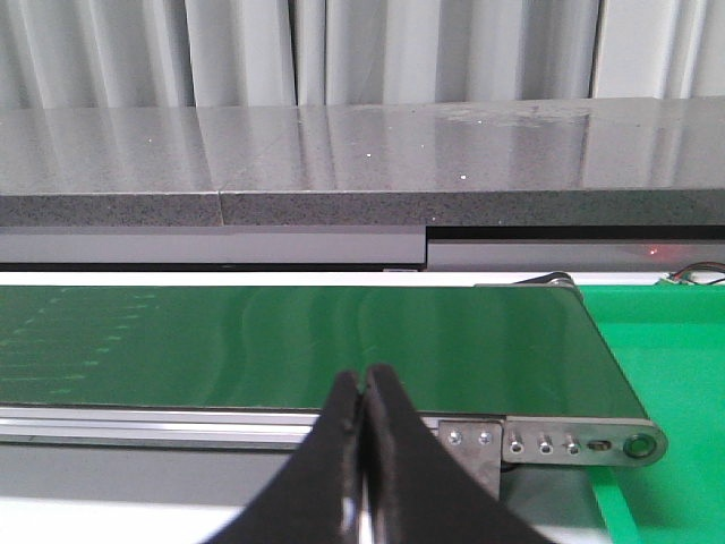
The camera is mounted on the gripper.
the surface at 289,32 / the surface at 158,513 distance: 1.008 metres
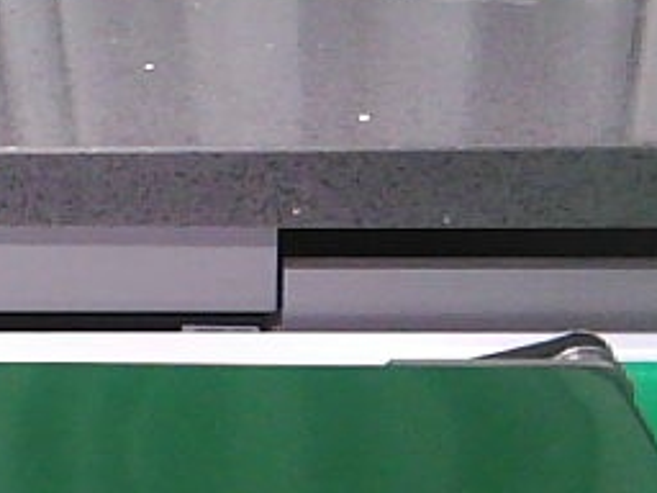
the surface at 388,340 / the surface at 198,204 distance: 0.115 metres
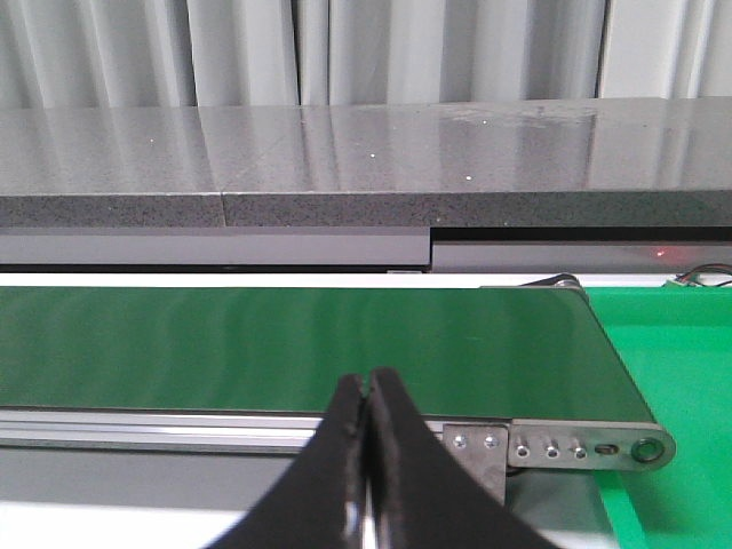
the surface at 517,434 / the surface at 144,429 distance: 0.201 metres
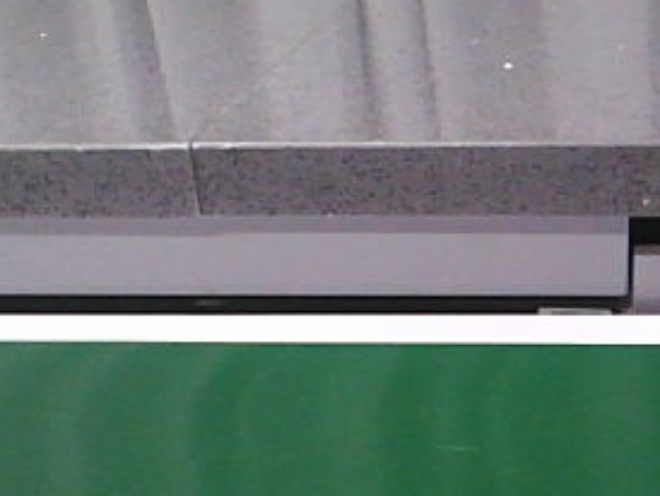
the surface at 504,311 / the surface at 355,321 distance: 0.080 metres
